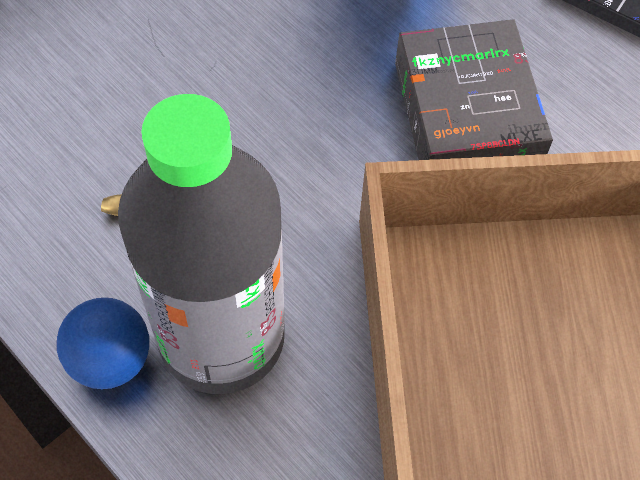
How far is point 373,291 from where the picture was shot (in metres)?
0.477

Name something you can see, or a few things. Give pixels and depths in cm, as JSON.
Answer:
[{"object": "bottle", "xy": [205, 248], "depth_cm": 37.2}, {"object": "box", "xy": [471, 92], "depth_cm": 54.1}]

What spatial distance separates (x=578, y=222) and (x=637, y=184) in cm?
3.9

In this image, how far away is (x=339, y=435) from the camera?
0.481 m

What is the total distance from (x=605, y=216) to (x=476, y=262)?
0.248 ft

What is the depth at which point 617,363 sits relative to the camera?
0.498 meters

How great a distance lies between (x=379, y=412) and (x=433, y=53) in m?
0.200

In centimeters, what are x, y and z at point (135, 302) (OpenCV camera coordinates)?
(-9.3, 3.1, 51.2)

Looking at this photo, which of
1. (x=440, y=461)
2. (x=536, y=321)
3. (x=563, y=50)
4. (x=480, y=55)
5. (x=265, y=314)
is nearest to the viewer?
(x=265, y=314)

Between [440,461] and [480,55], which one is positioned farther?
[480,55]

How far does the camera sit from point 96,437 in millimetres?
479

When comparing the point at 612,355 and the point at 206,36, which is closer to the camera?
the point at 612,355

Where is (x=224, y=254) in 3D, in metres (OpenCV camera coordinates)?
(-0.035, 0.005, 0.375)

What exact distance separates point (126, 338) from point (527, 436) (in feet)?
0.632

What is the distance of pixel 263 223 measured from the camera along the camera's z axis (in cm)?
38.3

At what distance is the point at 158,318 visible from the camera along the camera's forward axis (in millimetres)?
428

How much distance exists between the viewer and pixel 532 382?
0.492m

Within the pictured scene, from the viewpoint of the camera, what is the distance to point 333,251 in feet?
1.730
